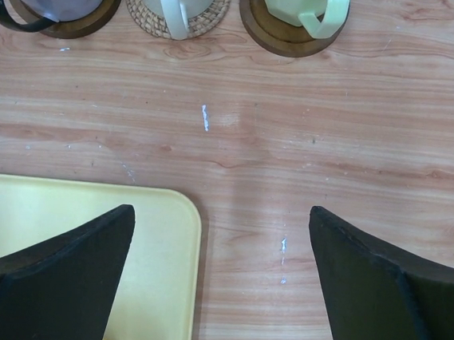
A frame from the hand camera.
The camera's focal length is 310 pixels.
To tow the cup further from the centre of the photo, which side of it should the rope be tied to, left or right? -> Right
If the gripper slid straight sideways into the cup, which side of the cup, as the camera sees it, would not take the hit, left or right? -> Right
